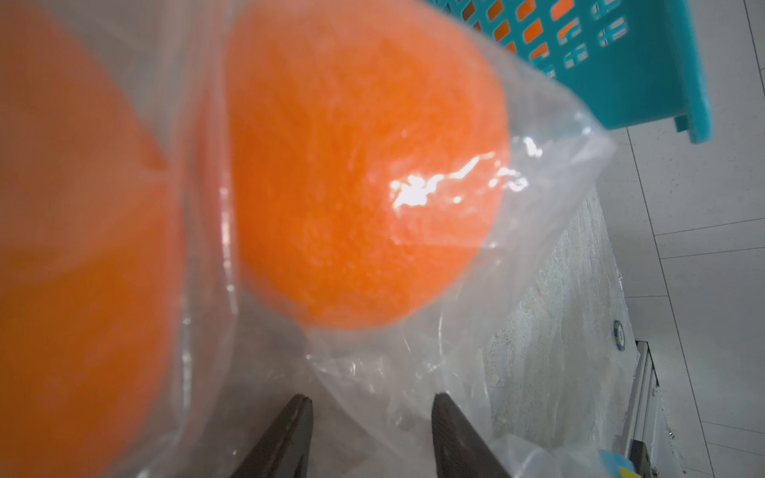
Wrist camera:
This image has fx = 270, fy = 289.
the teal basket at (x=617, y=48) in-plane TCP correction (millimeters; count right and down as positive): 100, -107
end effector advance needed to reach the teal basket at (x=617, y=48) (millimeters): 70
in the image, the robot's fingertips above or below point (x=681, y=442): above
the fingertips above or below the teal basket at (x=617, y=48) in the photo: below
